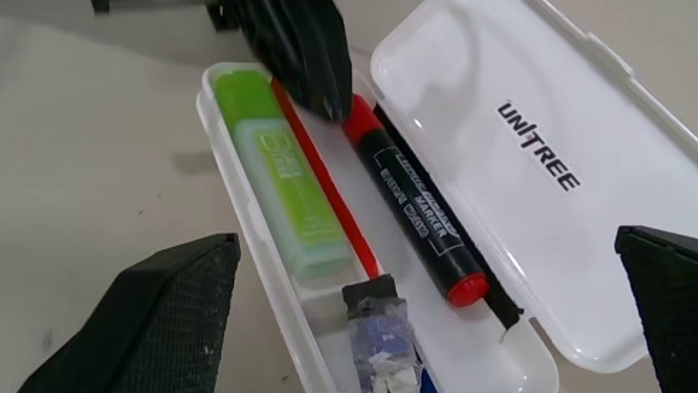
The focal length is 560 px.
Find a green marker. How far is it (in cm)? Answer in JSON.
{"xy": [305, 231], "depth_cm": 21.0}
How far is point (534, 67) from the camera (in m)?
0.256
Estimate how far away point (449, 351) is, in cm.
21.8
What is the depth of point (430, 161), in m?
0.264
